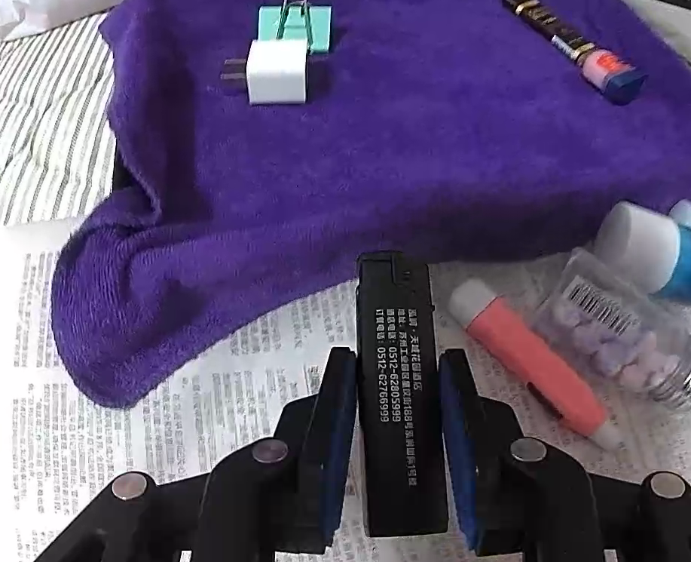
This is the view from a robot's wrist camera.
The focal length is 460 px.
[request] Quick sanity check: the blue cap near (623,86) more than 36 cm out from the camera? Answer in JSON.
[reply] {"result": false}
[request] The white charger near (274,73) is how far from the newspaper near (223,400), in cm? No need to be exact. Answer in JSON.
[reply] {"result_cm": 15}
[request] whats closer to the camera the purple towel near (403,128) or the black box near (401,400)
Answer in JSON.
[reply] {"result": "black box"}
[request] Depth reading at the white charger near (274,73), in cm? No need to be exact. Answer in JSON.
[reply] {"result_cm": 20}
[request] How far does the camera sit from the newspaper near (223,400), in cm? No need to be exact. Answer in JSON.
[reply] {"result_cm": 16}
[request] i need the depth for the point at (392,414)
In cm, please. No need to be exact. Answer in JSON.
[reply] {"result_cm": 11}
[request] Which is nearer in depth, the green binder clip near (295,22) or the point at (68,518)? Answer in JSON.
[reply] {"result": "point at (68,518)"}
